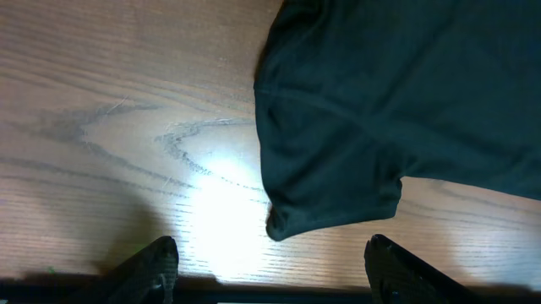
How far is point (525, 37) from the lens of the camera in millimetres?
288

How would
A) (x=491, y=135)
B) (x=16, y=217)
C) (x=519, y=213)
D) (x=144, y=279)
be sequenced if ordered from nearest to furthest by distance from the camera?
(x=144, y=279)
(x=16, y=217)
(x=491, y=135)
(x=519, y=213)

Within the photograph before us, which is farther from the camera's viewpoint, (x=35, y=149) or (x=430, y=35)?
(x=430, y=35)

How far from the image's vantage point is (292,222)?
29.2 centimetres

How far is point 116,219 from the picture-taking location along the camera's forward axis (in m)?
0.277

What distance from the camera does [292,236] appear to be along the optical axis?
1.038 ft

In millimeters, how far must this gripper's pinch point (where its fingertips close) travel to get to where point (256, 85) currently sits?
184

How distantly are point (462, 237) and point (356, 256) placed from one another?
5.92 inches

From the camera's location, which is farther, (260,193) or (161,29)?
(260,193)

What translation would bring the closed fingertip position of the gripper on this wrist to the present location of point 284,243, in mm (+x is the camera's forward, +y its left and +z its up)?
(223, -15, -72)

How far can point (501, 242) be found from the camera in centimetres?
37.5

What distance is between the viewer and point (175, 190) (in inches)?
10.93

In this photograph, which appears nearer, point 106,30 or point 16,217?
point 106,30

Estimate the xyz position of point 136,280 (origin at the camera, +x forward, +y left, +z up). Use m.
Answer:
(0.074, 0.037, -0.035)

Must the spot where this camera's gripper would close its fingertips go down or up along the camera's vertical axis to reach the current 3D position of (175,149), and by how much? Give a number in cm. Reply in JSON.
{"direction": "up", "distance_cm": 3.6}

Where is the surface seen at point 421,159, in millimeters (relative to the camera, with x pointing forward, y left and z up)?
(311, -170, -7)

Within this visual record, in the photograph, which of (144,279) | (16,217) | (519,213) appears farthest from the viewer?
(519,213)

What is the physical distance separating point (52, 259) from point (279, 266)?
240 millimetres

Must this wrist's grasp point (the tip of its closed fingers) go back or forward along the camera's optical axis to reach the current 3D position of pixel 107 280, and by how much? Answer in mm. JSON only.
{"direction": "back", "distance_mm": 32}

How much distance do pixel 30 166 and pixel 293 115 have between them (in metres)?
0.248

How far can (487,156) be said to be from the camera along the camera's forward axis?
0.326 m

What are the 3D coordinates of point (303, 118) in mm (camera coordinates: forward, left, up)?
(273, -31, 34)

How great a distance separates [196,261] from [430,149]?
0.293m

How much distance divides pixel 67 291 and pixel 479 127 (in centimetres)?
48.8

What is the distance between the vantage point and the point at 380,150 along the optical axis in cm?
29.9

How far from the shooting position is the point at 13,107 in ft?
0.762
